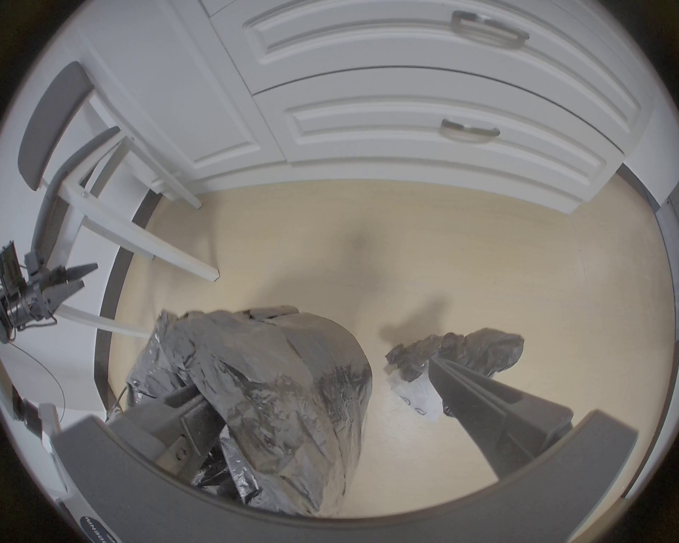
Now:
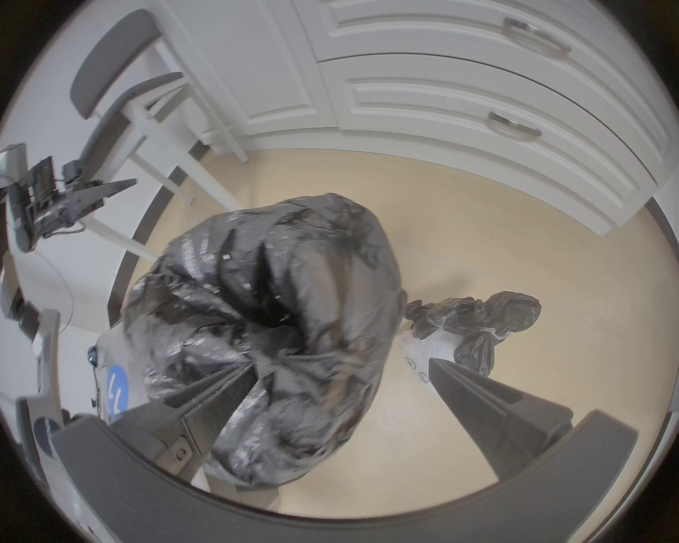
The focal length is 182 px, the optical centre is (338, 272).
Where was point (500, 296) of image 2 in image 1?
[481, 337]
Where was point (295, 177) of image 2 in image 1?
[251, 220]
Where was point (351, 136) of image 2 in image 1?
[301, 167]
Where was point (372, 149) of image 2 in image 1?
[325, 176]
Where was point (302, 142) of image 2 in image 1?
[253, 179]
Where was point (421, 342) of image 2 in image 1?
[410, 384]
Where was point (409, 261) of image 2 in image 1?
[383, 295]
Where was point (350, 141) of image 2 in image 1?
[301, 172]
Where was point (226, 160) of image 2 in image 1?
[181, 206]
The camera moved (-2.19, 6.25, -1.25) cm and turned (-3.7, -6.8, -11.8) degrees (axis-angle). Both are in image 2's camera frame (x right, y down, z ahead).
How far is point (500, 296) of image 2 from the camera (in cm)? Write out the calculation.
Same point in image 1: (481, 337)
Lens distortion: too large to triangulate
Depth ~ 14.8 cm
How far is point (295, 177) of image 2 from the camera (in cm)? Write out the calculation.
Same point in image 1: (251, 220)
Lens distortion: too large to triangulate
Depth ~ 50.8 cm
